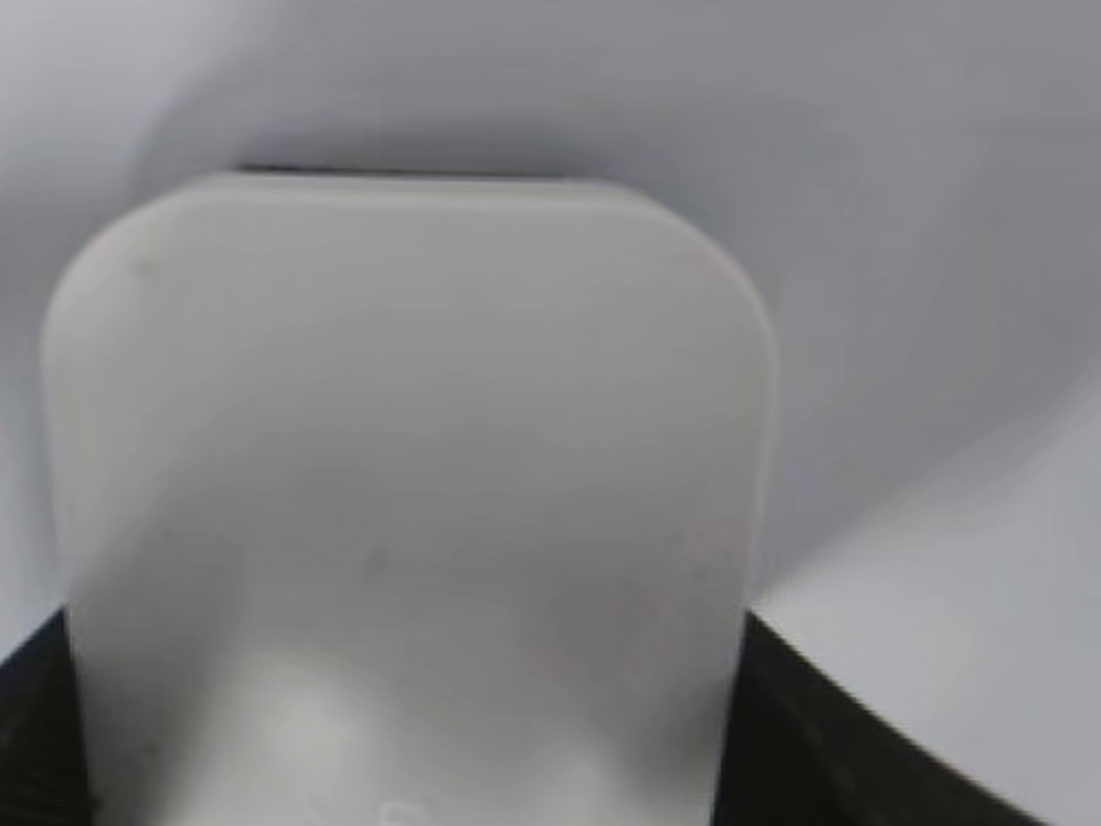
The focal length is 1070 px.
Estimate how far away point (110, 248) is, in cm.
9.3
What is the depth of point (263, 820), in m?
0.108
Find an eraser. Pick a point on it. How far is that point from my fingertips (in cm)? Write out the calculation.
Where the fingertips would meet: pixel (396, 661), depth ≈ 12.1 cm
Eraser: pixel (403, 521), depth ≈ 9.9 cm
Forward = object depth − fingertip depth = 9.9 − 12.1 = -2.2 cm
Right of the fingertips ≈ 0.1 cm
Down from the fingertips ≈ -1.8 cm
Total distance = √(forward² + right² + down²) = √((-2.2)² + 0.1² + (-1.8)²) = 2.8 cm
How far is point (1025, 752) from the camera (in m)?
0.157
